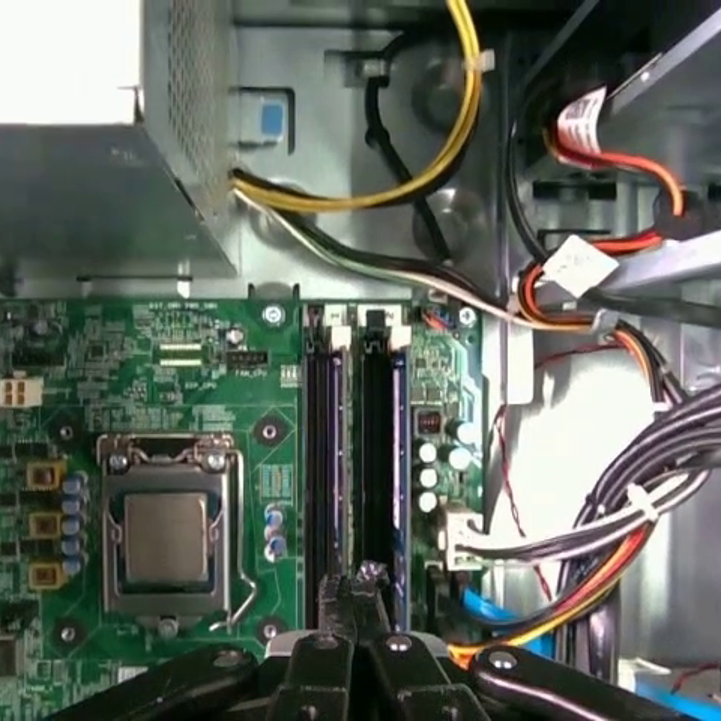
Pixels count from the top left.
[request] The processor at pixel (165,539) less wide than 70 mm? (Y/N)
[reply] Y
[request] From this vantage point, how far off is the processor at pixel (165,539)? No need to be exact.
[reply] That's 0.22 m.
